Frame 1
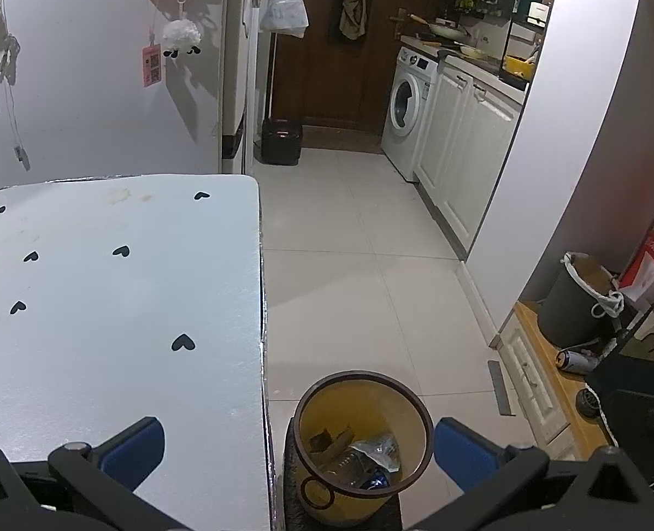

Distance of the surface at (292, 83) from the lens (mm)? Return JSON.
{"value_mm": 2904}
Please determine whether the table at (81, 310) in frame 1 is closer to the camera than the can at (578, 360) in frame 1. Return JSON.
{"value": true}
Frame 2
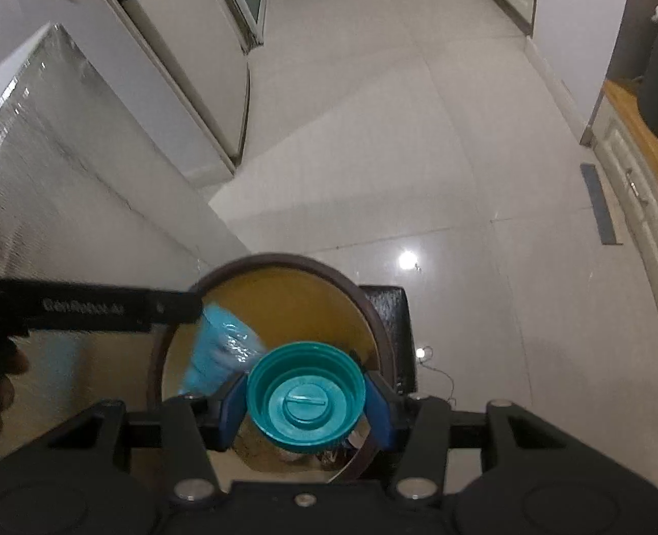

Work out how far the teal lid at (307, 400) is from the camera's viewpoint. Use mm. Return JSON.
{"value_mm": 127}
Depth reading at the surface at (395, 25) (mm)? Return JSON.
{"value_mm": 1282}
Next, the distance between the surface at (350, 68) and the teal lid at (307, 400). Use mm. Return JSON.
{"value_mm": 1328}
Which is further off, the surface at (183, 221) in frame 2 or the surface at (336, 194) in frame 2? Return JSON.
{"value": "surface at (336, 194) in frame 2"}
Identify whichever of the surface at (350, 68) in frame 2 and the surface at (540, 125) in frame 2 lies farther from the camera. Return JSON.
{"value": "surface at (350, 68) in frame 2"}
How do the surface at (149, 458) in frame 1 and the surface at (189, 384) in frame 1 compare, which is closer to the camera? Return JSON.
{"value": "surface at (149, 458) in frame 1"}
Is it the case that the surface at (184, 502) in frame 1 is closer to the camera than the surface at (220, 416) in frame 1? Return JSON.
{"value": true}
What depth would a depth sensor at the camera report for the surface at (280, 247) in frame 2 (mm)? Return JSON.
{"value_mm": 988}
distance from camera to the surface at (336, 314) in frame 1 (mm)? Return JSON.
{"value_mm": 1587}
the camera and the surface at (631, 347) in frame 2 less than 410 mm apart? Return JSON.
{"value": false}
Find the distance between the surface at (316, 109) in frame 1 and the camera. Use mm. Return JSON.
{"value_mm": 3073}
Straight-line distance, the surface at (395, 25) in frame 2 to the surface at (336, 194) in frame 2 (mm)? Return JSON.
{"value_mm": 858}
